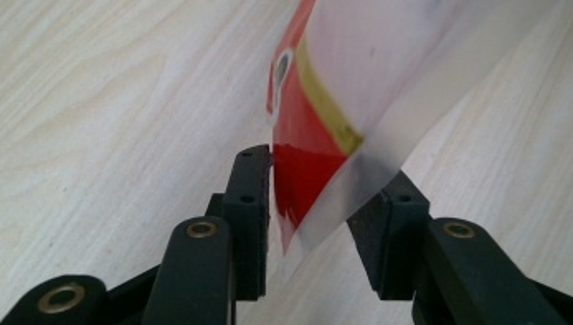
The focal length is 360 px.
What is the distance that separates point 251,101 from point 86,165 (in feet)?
0.247

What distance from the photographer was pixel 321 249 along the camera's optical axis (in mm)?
143

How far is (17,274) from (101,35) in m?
0.111

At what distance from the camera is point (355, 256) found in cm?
14.3

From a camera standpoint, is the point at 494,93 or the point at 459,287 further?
the point at 494,93

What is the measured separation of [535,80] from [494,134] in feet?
0.133

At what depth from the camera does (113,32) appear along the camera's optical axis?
173mm

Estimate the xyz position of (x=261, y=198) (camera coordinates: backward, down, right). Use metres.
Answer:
(-0.084, 0.009, -0.006)

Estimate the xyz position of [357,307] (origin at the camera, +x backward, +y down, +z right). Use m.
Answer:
(-0.136, 0.056, 0.027)

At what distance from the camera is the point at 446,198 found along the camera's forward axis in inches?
6.06

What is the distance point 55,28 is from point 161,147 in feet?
0.270

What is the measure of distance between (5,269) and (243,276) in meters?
0.110

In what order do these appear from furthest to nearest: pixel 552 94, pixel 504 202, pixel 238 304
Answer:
pixel 552 94, pixel 504 202, pixel 238 304

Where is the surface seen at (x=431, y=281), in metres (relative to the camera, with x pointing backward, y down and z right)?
(-0.074, 0.025, 0.031)

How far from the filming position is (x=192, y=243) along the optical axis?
7.0cm

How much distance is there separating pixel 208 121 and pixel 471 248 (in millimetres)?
120

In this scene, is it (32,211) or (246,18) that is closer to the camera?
(32,211)

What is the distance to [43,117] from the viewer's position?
0.510 feet

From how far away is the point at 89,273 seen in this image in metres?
0.134

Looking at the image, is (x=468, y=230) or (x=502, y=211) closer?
(x=468, y=230)

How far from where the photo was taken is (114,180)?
14.8cm

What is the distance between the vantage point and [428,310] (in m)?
0.072

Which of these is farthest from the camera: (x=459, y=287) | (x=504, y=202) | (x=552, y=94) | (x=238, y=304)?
(x=552, y=94)
